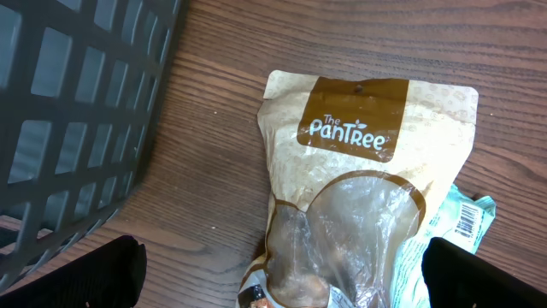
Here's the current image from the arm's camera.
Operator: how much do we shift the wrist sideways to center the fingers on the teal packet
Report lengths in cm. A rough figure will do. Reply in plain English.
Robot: Roughly 15cm right.
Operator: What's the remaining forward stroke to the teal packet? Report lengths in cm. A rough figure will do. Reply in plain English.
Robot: About 10cm, forward only.
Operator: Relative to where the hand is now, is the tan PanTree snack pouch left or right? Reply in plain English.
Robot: Looks like right.
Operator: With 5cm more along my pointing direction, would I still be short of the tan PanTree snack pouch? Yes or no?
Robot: yes
